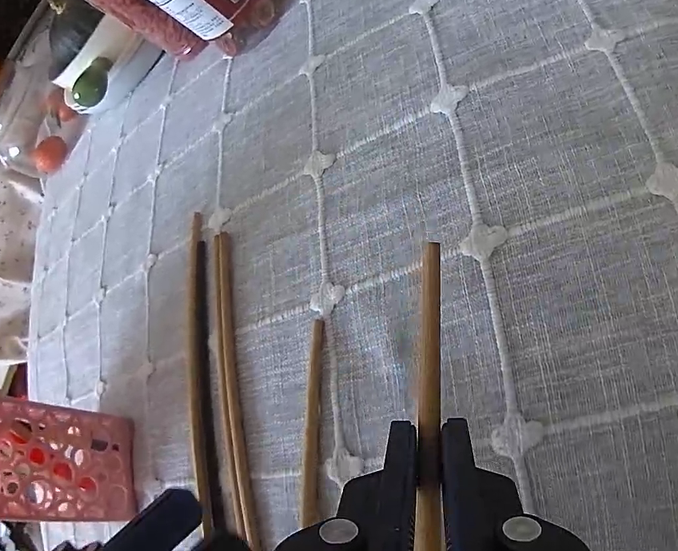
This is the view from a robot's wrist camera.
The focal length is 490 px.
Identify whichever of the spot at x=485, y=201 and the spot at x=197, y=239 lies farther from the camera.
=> The spot at x=197, y=239 is the farther one.
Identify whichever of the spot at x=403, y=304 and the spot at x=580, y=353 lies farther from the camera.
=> The spot at x=403, y=304 is the farther one.
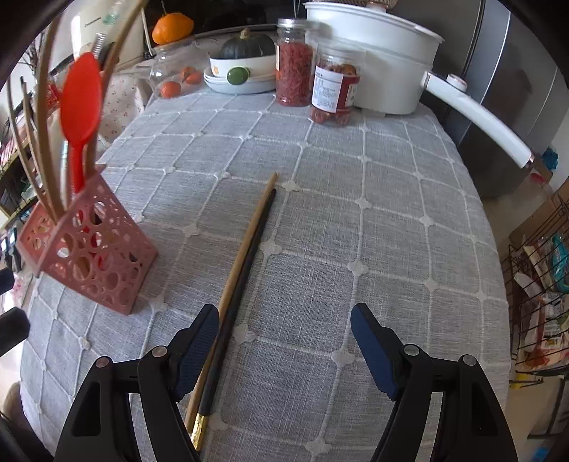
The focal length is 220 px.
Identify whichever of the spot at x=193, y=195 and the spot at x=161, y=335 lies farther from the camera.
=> The spot at x=193, y=195 is the farther one.
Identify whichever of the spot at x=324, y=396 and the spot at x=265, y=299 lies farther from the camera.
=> The spot at x=265, y=299 is the farther one.
